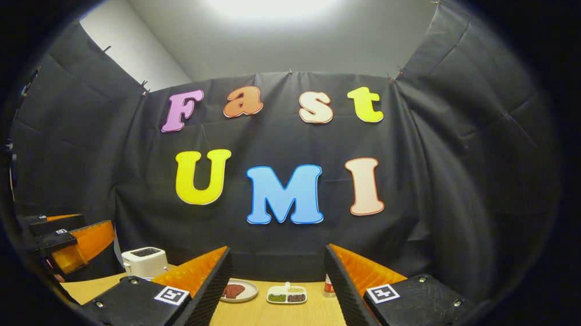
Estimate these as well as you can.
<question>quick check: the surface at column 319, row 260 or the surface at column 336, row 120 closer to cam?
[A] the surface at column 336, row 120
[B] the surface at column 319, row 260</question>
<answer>[B] the surface at column 319, row 260</answer>
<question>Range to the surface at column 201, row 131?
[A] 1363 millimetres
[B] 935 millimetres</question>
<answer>[B] 935 millimetres</answer>
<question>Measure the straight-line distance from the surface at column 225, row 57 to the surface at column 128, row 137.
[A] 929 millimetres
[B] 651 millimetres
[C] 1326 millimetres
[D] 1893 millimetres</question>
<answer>[D] 1893 millimetres</answer>
